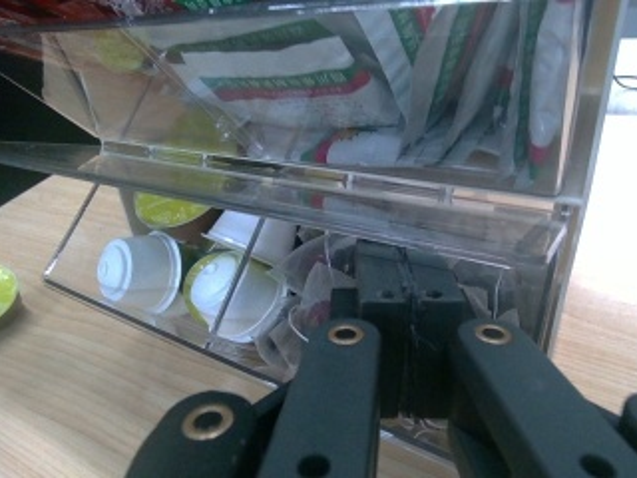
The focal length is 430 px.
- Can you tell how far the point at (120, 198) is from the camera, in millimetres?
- Around 280 mm.
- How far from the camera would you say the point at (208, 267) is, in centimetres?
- Around 23.7 cm.
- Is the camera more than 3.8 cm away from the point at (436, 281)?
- Yep.
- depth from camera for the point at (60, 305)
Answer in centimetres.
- Around 36.6 cm.
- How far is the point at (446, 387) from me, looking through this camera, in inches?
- Around 3.1 in.
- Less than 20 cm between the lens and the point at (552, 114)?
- Yep.
